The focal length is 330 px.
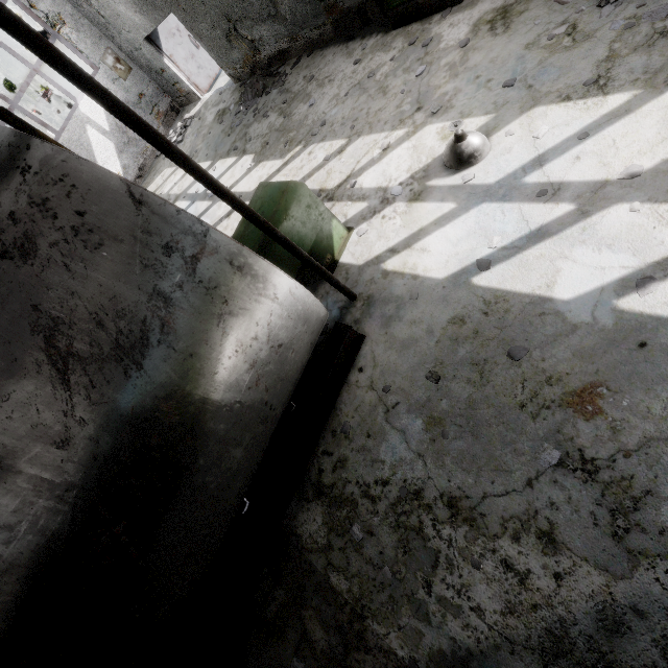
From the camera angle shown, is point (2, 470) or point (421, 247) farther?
point (421, 247)

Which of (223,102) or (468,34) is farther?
(223,102)

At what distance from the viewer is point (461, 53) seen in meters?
5.19

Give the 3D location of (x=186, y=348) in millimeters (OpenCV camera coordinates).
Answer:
(-1056, 101, 2389)

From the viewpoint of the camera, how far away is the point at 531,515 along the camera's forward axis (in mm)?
2795

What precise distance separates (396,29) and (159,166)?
9898mm

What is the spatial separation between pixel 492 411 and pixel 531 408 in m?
0.34

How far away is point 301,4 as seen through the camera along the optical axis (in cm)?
737

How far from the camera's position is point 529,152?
3.95 m

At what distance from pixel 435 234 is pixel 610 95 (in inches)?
88.0

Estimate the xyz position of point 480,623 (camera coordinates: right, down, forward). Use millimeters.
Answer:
(1206, 2381, 2746)

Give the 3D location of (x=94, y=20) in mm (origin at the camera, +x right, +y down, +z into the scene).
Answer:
(-7783, -10190, 10852)

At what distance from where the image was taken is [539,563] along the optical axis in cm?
267

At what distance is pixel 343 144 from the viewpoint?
20.3 ft

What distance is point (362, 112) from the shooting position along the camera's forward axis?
6184mm

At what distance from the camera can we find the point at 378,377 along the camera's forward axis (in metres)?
4.08

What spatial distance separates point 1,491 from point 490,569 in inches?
141

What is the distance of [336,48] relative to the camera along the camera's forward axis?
7.63m

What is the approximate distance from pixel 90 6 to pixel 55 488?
590 inches

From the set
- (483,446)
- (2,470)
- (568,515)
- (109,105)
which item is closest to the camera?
(2,470)

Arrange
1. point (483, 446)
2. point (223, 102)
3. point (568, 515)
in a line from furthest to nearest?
point (223, 102), point (483, 446), point (568, 515)

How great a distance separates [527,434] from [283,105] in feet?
29.0
